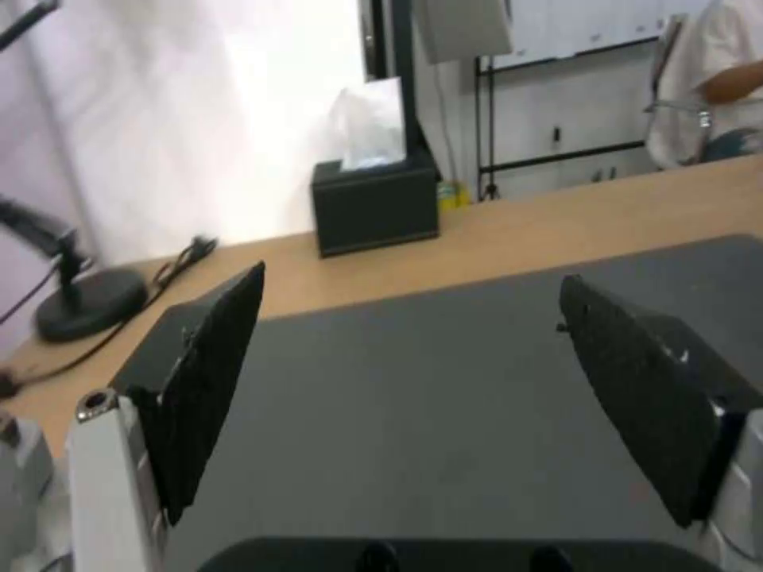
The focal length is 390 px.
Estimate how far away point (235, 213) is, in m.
0.724
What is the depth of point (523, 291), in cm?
48.1
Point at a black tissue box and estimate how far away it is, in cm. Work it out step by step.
Location: (374, 207)
Endpoints: (314, 211), (436, 194)
Apparent size = √((436 - 314)² + (211 - 194)²) = 123 px
True size ≈ 19.4 cm
Distance = focal length · true size / apparent size = 390 · 19.4 / 123 = 61.5 cm
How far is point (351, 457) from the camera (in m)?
0.315
